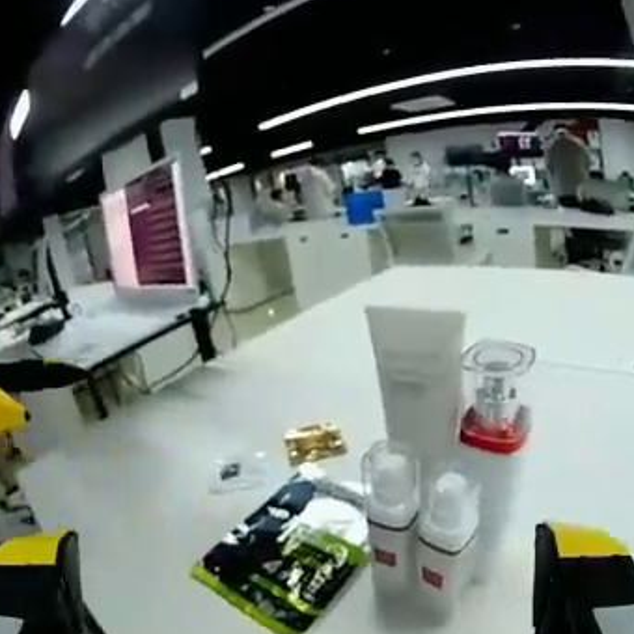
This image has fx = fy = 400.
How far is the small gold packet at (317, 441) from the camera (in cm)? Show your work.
Real span ≈ 6.6 cm
Edges: (286, 449), (343, 435)
Span in pixels = √((343 - 286)² + (449 - 435)²) = 59 px
Distance = focal length × real span / span in pixels = 400 × 6.6 / 59 = 44.7 cm
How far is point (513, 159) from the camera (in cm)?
406.8
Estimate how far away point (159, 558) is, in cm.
30.9
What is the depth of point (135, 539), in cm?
33.3
